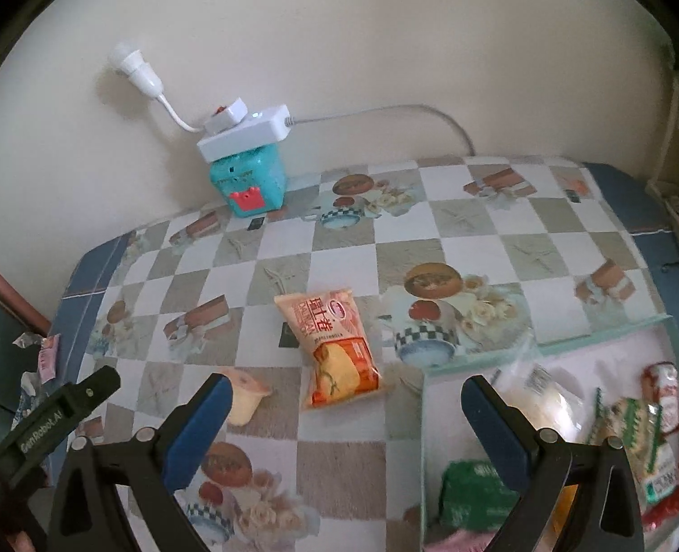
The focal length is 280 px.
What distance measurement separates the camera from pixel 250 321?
0.825ft

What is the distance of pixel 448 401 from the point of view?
0.170 metres

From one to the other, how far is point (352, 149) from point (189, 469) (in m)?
0.375

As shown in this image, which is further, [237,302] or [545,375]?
[237,302]

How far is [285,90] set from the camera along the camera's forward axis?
0.915ft

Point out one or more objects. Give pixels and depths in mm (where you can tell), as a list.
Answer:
- small pale pudding cup (246, 396): 179 mm
- pale green tray (538, 350)
- white power strip (246, 132): 261 mm
- orange snack packet (338, 346): 178 mm
- teal box (249, 184): 304 mm

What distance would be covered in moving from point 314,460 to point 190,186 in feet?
1.367

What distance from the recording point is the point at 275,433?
184mm

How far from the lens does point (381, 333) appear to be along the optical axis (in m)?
0.217

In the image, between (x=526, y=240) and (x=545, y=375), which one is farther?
(x=526, y=240)

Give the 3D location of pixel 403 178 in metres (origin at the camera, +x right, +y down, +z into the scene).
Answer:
(0.081, -0.124, 0.331)

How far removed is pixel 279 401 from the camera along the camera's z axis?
200 millimetres

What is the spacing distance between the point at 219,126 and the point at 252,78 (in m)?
0.077

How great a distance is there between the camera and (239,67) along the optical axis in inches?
9.73

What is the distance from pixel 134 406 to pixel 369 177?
1.303 feet

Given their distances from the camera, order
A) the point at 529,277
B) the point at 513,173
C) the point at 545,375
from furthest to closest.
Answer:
the point at 513,173 > the point at 529,277 > the point at 545,375

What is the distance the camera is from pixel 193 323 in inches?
10.46

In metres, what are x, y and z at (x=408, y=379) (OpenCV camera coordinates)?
(0.051, 0.076, 0.191)
